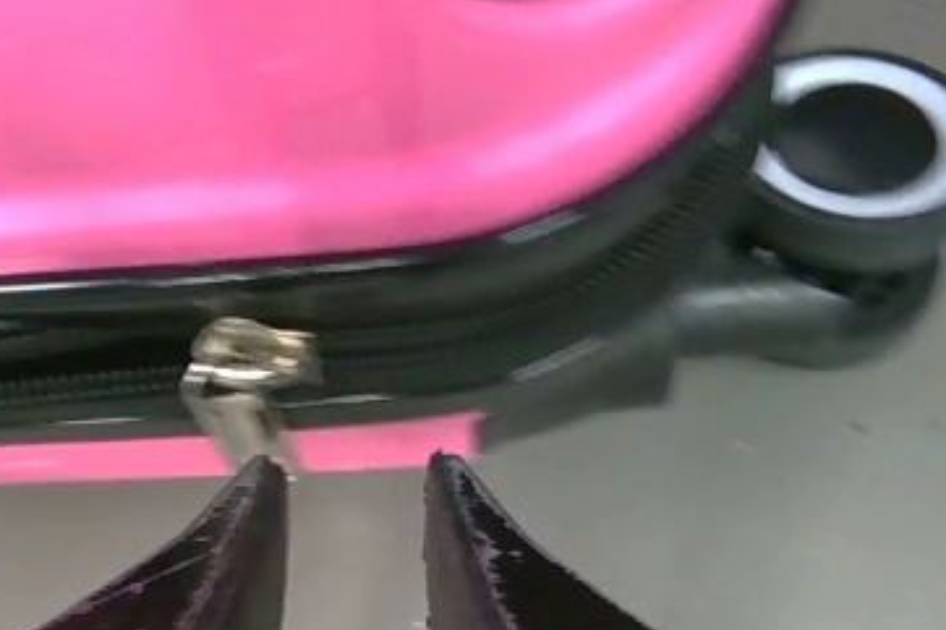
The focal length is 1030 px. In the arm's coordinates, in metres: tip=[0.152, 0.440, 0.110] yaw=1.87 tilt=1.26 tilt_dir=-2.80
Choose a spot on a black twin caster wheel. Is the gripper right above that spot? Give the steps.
Black twin caster wheel: pixel (871, 171)
Spot straight below the gripper: (407, 579)
Offset right in the image ≈ 0.098 m
Offset up in the image ≈ 0.069 m
Image right, in the arm's axes = (cos(yaw), sin(yaw)) = (cos(1.87), sin(1.87)) = (-0.295, 0.956)
Image up, in the arm's axes = (-sin(yaw), cos(yaw)) = (-0.956, -0.295)
Move = offset right × image right + offset up × image up = 0.098 × (-0.295, 0.956) + 0.069 × (-0.956, -0.295) = (-0.095, 0.073) m
New position = tip + move = (0.152, 0.440) + (-0.095, 0.073) = (0.057, 0.513) m
Distance to move = √((-0.095)² + 0.073²) = 0.120 m
Lined up (within 0.02 m)? 0.120 ≥ 0.02, so no
